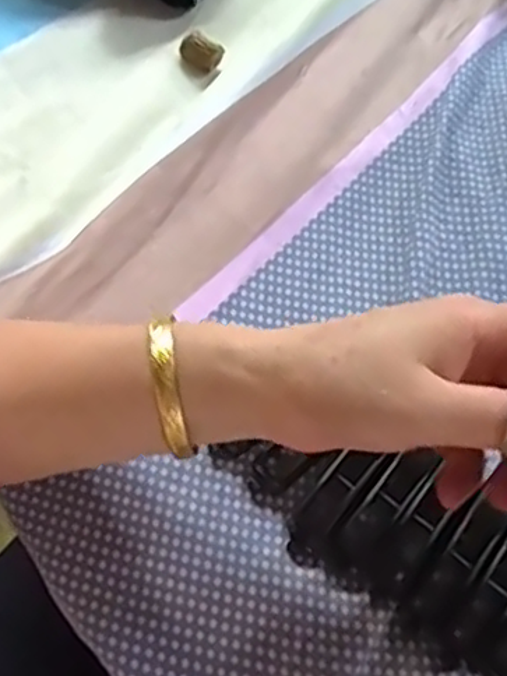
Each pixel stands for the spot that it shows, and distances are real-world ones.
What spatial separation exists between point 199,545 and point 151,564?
21mm

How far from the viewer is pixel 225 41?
474mm

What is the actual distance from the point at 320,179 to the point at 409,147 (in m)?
0.06

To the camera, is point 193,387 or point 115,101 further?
point 115,101

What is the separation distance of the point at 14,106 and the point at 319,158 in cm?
17.8

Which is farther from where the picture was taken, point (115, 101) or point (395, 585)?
point (115, 101)

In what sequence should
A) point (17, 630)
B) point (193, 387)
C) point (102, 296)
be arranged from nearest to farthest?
point (193, 387) → point (102, 296) → point (17, 630)

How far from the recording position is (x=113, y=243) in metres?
0.41

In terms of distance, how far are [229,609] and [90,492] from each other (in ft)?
0.25

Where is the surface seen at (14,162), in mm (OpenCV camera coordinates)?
(-131, -96, 435)

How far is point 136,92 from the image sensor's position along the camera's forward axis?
457 millimetres

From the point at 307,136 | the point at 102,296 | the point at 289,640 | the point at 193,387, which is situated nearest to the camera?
the point at 193,387

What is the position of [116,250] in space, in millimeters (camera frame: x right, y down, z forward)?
(-69, -45, 406)

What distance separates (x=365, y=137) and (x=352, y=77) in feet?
0.15

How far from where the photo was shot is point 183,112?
451 mm

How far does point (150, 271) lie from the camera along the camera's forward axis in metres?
0.40

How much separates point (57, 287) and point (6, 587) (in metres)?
0.31

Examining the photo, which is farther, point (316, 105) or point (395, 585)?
point (316, 105)

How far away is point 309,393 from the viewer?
0.27m

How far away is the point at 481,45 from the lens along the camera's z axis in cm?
46.9

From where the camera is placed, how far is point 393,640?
0.34 metres

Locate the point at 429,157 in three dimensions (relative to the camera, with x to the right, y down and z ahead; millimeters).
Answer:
(96, -99, 434)

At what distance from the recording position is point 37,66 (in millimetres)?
468
